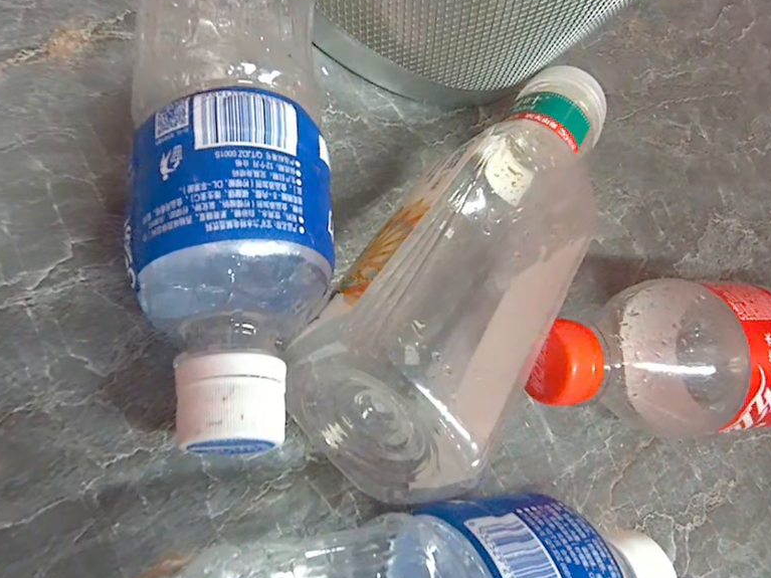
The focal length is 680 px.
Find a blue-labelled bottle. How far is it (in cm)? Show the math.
Pixel: (228, 227)
Edge pixels: (131, 178), (329, 178)
Size in pixels = 329 − 131 = 198 px
Actual size ≈ 5.7 cm
Distance = focal length × actual size / size in pixels = 680 × 5.7 / 198 = 19.6 cm
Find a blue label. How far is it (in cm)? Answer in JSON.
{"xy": [544, 550], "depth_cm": 19.1}
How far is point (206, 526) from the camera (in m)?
0.208
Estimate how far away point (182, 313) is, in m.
0.192
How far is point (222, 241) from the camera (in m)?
0.180
